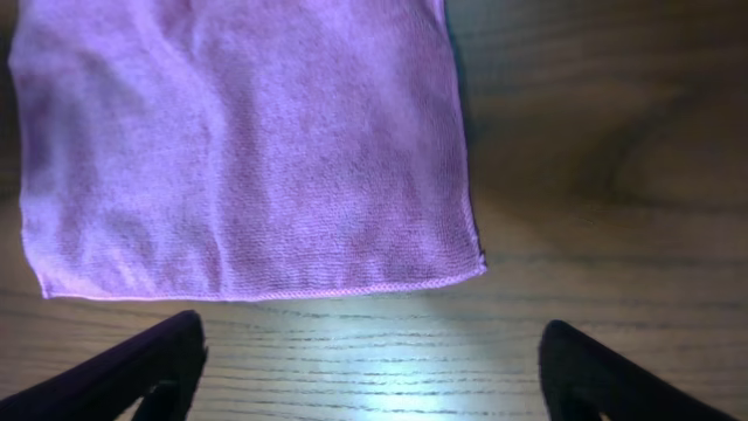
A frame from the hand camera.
Question: in gripper frame, up/down to the purple cloth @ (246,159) (cm)? Number only. Use signs: + is up.
Answer: 1.0

Question: So is the purple cloth left of the fingers, or right of them?
Answer: left

Question: Tell me the along-axis distance from the gripper's tips to the purple cloth. [cm] Number only.
Answer: 12.5

